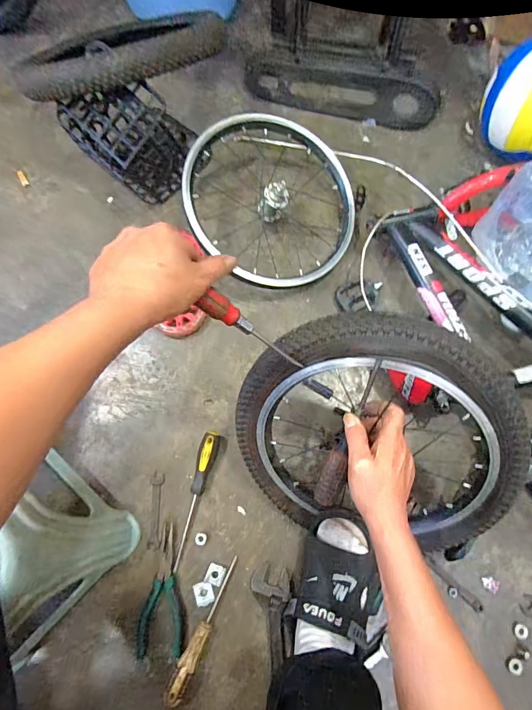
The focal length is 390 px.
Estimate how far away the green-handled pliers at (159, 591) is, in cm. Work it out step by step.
Edges: (171, 521), (138, 660)
Physical span across the line of sight ≈ 22.4 cm
Span in the image = √((171 − 138)² + (660 − 521)²) = 143 px
Depth = focal length × physical span ÷ span in the image = 390 × 22.4 ÷ 143 = 61.1 cm
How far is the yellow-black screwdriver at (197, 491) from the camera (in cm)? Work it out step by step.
Edges: (217, 432), (172, 570)
Physical span across the line of sight ≈ 23.7 cm
Span in the image = √((217 − 172)² + (570 − 432)²) = 145 px
Depth = focal length × physical span ÷ span in the image = 390 × 23.7 ÷ 145 = 63.7 cm
